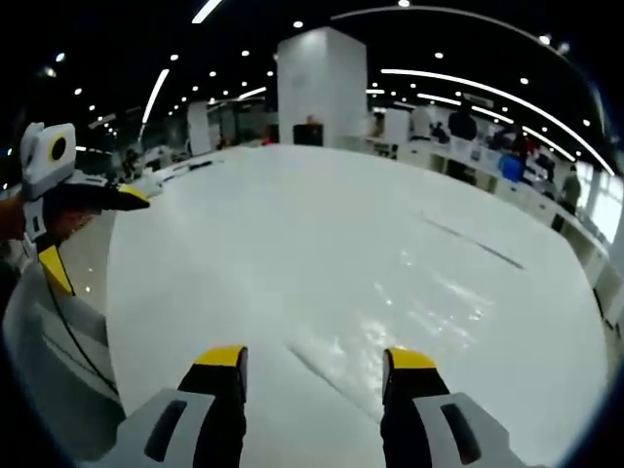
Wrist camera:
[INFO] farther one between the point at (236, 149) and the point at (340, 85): point at (340, 85)
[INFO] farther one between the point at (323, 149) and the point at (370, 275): point at (323, 149)
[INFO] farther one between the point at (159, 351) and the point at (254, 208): point at (254, 208)
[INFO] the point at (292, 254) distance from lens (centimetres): 30.5
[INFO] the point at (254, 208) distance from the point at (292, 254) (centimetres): 20.3
